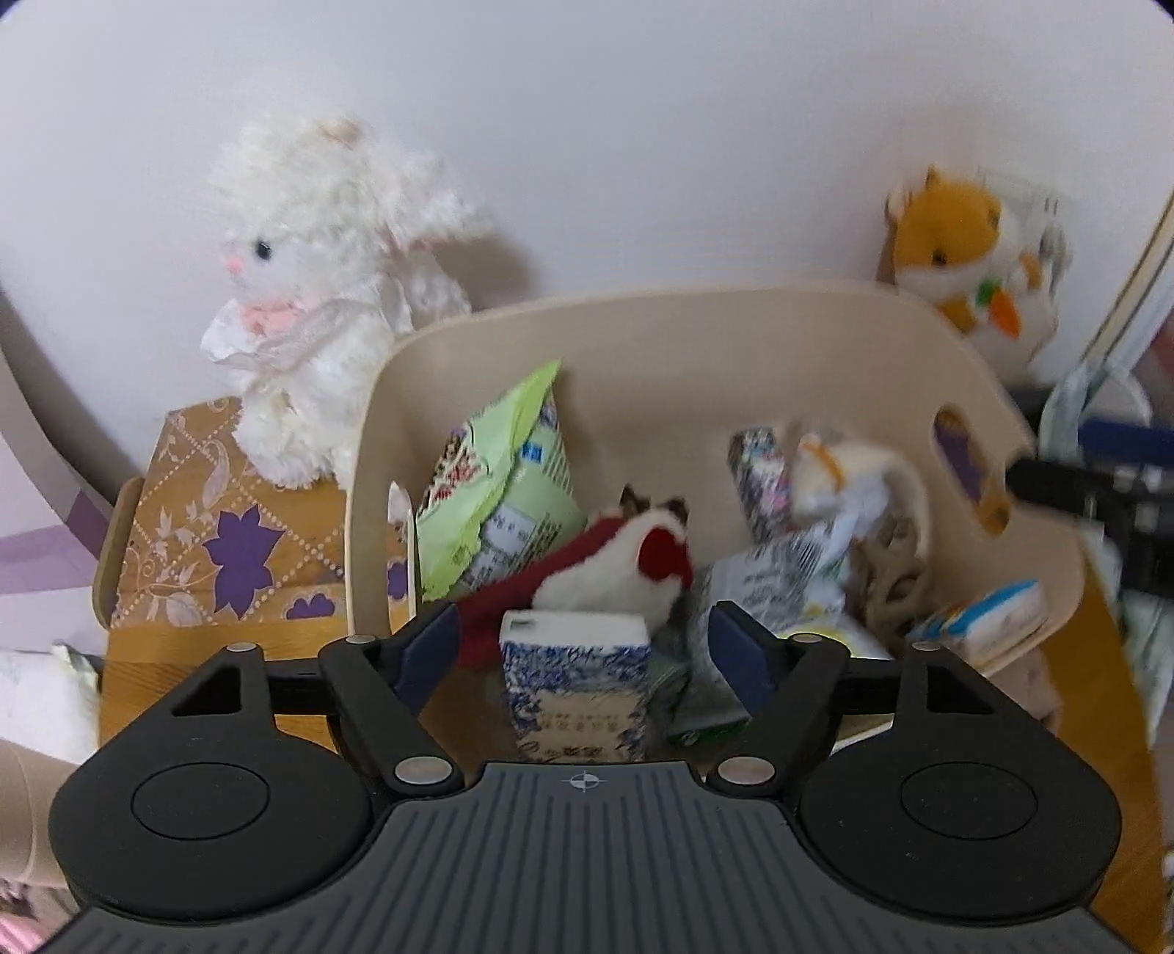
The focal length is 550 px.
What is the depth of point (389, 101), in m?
0.24
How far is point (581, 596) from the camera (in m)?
0.20
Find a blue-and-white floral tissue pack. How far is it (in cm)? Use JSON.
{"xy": [577, 671], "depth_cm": 16.8}
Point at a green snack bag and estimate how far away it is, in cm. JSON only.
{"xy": [499, 505], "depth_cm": 21.7}
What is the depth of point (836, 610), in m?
0.21
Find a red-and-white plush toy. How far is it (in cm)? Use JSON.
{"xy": [629, 561], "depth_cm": 20.4}
